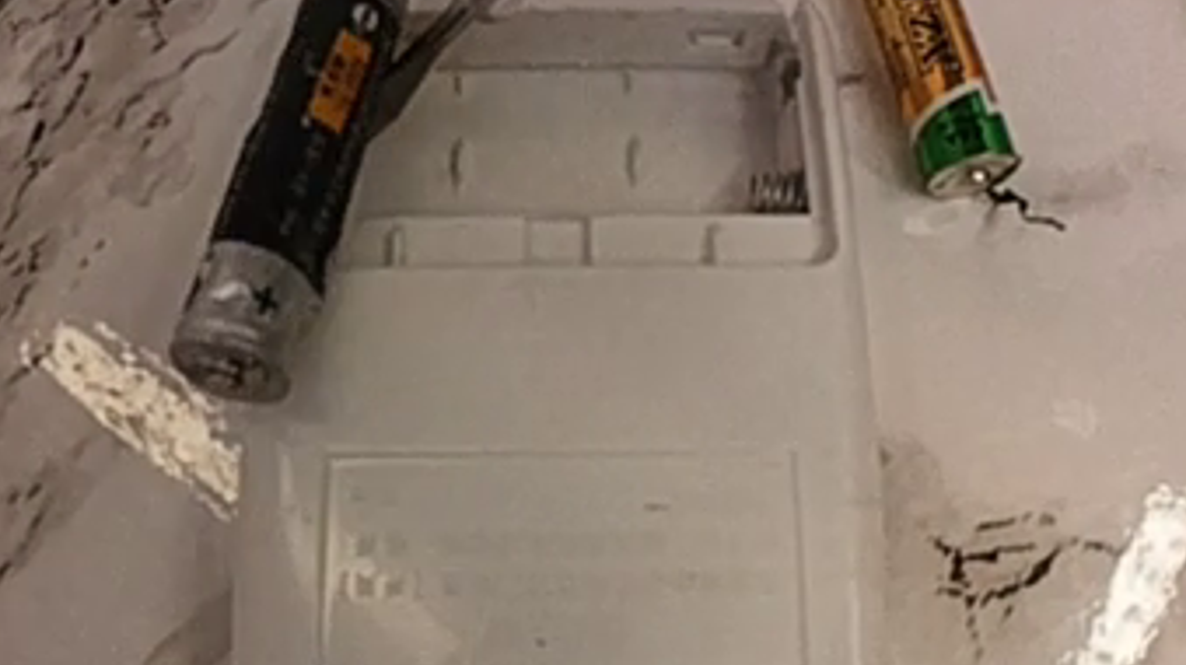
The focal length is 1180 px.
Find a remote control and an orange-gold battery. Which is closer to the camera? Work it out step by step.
Remote control: at (558, 663), depth ≈ 8.8 cm
Orange-gold battery: at (918, 19), depth ≈ 11.7 cm
Comparison: 8.8 < 11.7
Closer: remote control
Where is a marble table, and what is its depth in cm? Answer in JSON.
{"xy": [1093, 663], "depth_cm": 10.7}
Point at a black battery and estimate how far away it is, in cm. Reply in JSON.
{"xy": [295, 173], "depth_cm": 9.6}
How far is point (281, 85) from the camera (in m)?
0.101
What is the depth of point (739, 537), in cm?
9.2
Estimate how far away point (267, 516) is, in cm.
9.2
